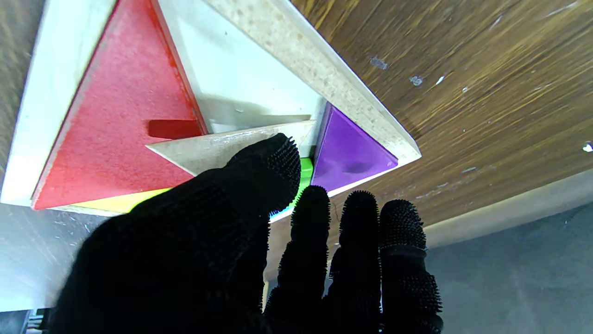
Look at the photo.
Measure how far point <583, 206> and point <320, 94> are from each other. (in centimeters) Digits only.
35
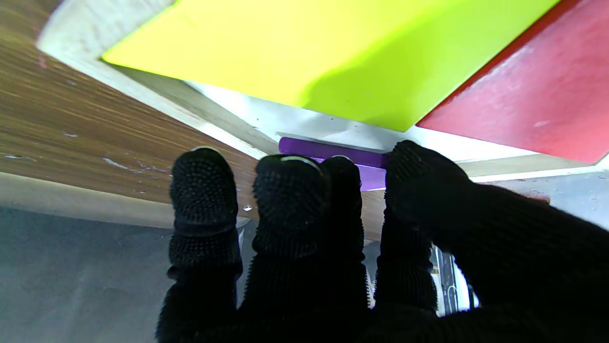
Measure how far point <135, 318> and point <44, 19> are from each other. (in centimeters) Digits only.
36
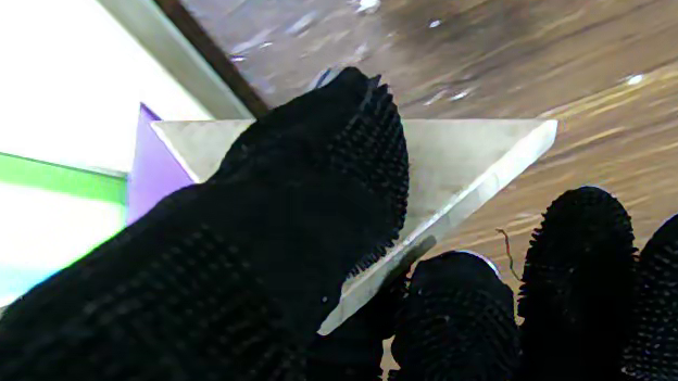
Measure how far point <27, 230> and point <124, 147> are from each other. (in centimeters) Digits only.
6
